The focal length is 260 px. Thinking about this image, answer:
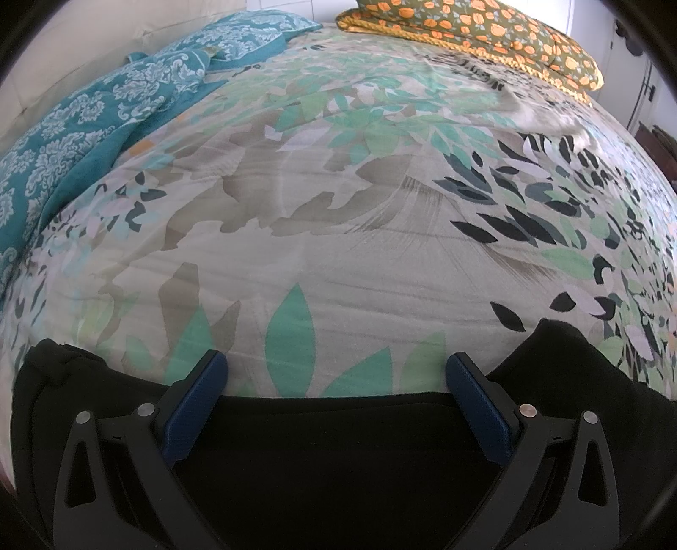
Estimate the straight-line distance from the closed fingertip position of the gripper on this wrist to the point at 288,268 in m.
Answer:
0.048

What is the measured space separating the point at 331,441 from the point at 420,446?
3.6cm

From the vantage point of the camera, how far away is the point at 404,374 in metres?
0.104

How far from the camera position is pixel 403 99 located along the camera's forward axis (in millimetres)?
255

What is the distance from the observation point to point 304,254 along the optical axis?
0.467ft

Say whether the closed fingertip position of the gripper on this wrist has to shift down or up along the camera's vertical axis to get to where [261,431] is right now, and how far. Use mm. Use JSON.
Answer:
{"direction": "down", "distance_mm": 28}

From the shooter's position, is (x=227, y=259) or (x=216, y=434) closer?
(x=216, y=434)

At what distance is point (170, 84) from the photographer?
0.288 metres

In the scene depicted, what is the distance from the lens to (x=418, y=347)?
0.362 feet

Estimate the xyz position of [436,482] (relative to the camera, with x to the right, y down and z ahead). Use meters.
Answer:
(0.040, 0.080, 0.074)

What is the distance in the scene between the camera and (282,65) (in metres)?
0.373

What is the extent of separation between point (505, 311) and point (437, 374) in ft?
0.178

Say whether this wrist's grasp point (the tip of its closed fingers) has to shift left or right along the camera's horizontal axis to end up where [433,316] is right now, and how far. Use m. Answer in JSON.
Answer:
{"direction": "right", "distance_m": 0.048}

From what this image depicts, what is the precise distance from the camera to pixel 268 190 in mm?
176

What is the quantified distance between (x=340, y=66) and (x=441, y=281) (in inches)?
16.96

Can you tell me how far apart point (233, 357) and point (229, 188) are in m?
0.133

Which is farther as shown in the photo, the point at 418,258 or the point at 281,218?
the point at 281,218

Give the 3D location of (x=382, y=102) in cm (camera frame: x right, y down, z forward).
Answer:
(5.5, -20.6, 24.9)

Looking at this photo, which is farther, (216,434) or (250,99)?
(250,99)

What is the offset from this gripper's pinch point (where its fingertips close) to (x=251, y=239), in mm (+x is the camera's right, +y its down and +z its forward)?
(-50, -59, 20)

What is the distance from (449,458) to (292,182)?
0.191 metres

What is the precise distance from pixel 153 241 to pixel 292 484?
0.583 feet

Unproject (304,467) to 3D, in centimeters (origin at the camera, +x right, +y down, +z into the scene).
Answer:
(-1.2, 7.3, 8.1)

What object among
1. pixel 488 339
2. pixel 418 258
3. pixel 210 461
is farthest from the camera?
pixel 418 258

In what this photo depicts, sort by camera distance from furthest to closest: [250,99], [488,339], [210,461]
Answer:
[250,99] → [488,339] → [210,461]

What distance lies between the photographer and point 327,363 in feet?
0.358

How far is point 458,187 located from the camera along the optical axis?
17.4 centimetres
